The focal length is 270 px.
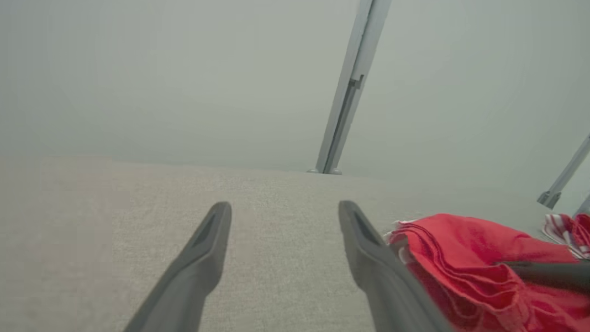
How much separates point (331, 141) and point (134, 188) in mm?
517

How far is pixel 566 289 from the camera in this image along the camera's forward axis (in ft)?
0.68

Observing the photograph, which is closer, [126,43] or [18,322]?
[18,322]

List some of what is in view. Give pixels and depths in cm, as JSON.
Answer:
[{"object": "pale metal post", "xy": [349, 83], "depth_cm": 67.8}, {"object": "garment", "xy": [459, 250], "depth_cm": 22.9}]

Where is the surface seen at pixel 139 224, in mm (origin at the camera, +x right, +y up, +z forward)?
(-145, -55, 248)

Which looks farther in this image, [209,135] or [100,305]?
[209,135]

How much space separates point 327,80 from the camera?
650mm

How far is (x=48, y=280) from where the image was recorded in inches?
7.12

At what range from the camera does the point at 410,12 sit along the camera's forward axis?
63.6cm

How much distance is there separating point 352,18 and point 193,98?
0.39 m

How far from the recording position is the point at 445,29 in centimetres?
67.1

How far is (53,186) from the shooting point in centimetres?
28.0

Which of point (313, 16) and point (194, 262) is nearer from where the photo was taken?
point (194, 262)

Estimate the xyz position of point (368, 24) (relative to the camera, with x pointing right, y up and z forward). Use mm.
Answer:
(167, 323, 628)

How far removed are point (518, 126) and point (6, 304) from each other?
113.3 centimetres

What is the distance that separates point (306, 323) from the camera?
0.626 feet

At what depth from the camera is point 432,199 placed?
42.7cm

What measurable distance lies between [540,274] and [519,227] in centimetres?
21.5
